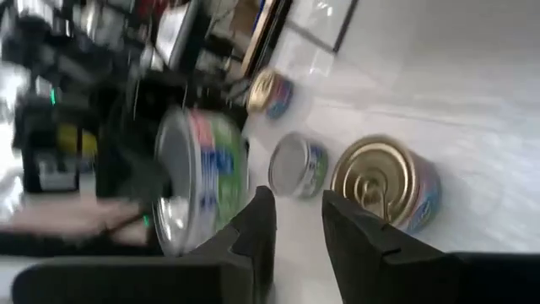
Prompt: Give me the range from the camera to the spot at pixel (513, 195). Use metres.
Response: 0.183m

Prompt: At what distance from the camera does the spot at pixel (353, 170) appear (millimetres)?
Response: 250mm

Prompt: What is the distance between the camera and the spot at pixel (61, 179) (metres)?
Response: 0.208m

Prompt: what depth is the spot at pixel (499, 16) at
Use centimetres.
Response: 22.2cm

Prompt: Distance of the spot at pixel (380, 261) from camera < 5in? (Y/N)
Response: Y

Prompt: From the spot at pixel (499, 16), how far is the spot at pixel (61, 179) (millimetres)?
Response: 370mm

